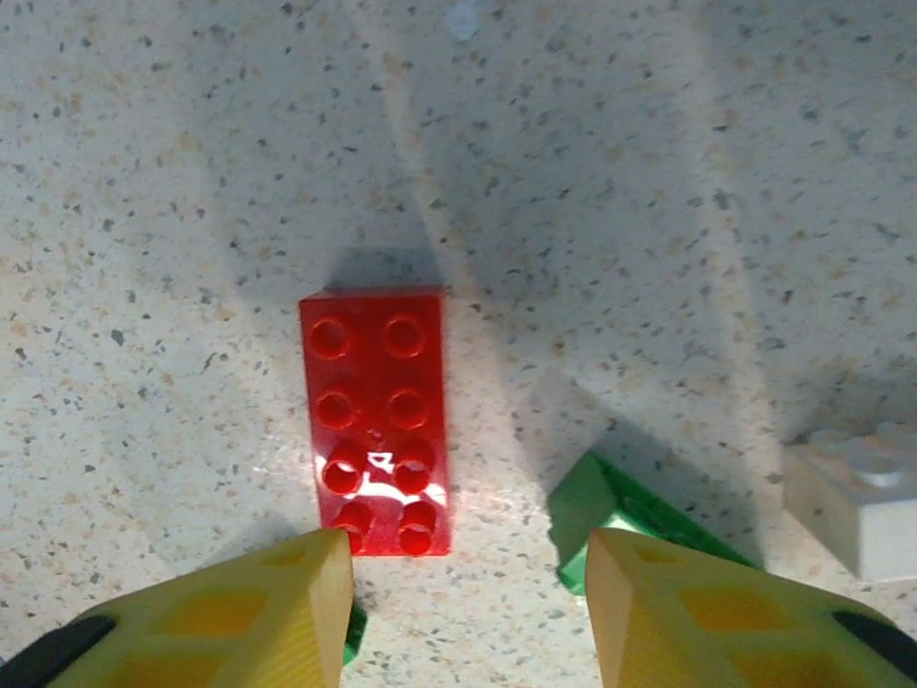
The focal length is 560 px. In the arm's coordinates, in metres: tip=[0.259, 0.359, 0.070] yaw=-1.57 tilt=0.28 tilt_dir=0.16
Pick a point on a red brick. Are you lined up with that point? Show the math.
Red brick: at (376, 424)
Spot straight below the gripper: (477, 441)
Error right in the picture: about -0.023 m
Error up in the picture: about 0.011 m
Picture right, in the arm's axes = (cos(yaw), sin(yaw)) = (cos(-1.57), sin(-1.57)) = (0.001, -1.000)
Picture up, in the arm's axes = (-sin(yaw), cos(yaw)) = (1.000, 0.001)
Move = error right * picture right + error up * picture up = -0.023 * (0.001, -1.000) + 0.011 * (1.000, 0.001) = (0.011, 0.023) m
Goal = tip + move = (0.259, 0.359) + (0.011, 0.023) = (0.270, 0.382) m
Length of the move = sqrt(0.011^2 + 0.023^2) = 0.025 m
Lined up (within 0.02 m)? 0.025 >= 0.02, so no
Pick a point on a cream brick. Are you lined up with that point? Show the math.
Cream brick: at (857, 502)
Spot straight below the gripper: (477, 441)
Error right in the picture: about 0.081 m
Error up in the picture: about -0.003 m
Picture right, in the arm's axes = (cos(yaw), sin(yaw)) = (cos(-1.57), sin(-1.57)) = (0.001, -1.000)
Picture up, in the arm's axes = (-sin(yaw), cos(yaw)) = (1.000, 0.001)
Move = error right * picture right + error up * picture up = 0.081 * (0.001, -1.000) + (-0.003) * (1.000, 0.001) = (-0.003, -0.081) m
Goal = tip + move = (0.259, 0.359) + (-0.003, -0.081) = (0.256, 0.278) m
Length of the move = sqrt((-0.003)^2 + (-0.081)^2) = 0.081 m
Lined up (within 0.02 m)? 0.081 >= 0.02, so no
